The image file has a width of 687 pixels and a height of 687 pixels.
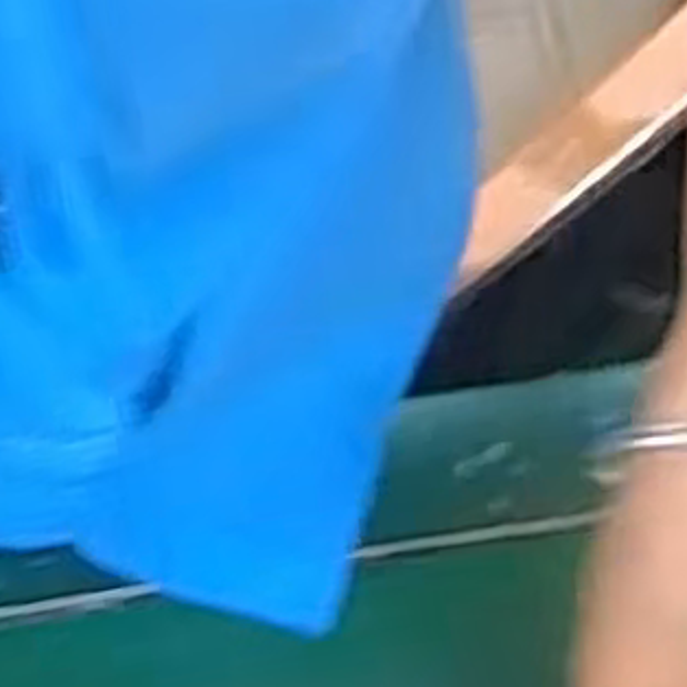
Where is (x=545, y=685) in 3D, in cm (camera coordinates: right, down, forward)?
(6.4, 10.8, 45.9)

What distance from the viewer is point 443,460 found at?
48.7cm

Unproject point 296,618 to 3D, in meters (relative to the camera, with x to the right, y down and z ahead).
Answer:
(-0.015, 0.085, 0.454)

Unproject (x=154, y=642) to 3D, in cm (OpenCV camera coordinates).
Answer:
(-6.4, 10.2, 49.8)

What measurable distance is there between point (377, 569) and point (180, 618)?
70 millimetres

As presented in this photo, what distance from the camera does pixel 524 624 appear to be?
46.5 cm

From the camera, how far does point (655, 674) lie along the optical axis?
31.6 cm

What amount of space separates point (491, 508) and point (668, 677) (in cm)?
16.4

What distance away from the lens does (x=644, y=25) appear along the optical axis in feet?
2.274

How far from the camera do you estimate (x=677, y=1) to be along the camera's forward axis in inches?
26.83

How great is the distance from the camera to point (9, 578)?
1.519 ft

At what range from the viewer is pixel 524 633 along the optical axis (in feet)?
1.523

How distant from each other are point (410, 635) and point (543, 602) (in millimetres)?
49

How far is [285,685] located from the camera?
49.4 centimetres

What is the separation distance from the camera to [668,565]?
31.8cm
